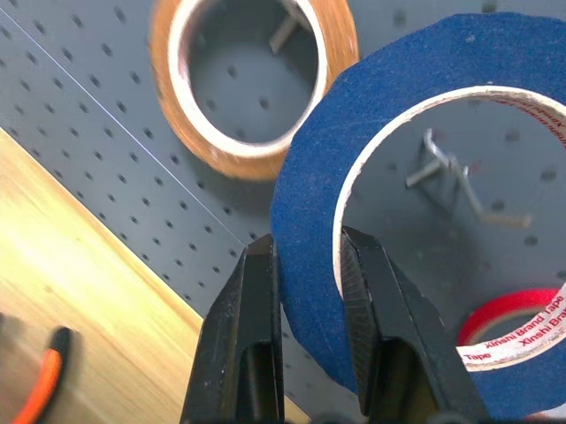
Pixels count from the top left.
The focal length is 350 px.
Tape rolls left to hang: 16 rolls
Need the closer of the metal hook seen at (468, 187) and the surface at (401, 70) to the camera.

the surface at (401, 70)

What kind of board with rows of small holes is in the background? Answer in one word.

Pegboard

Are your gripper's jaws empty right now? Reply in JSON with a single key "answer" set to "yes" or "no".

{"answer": "no"}

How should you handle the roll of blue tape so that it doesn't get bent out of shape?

Grip its rim gently, without squeezing hard.

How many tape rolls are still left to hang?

There are 16 rolls left to hang.

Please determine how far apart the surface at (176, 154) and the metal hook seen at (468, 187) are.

about 16.6 centimetres

